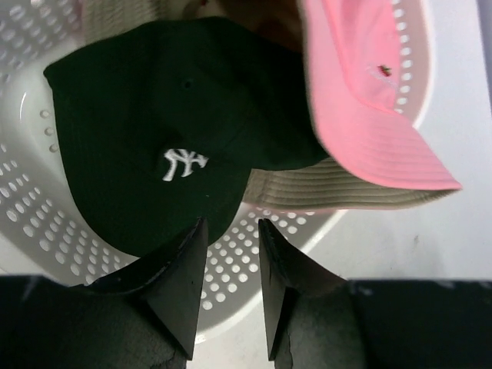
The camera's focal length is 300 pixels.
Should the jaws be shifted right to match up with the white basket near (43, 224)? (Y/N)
N
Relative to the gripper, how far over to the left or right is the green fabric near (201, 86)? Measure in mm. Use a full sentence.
The lateral move that lines the hand up with the green fabric near (201, 86) is 19 mm left.
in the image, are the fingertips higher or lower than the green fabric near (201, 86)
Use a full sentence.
The fingertips are lower in the image.
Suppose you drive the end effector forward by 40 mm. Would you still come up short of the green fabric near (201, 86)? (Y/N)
Y
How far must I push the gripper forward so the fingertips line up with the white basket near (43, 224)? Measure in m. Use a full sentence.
Depth-wise, along the approach, the white basket near (43, 224) lies in front of the fingers by 0.016 m.
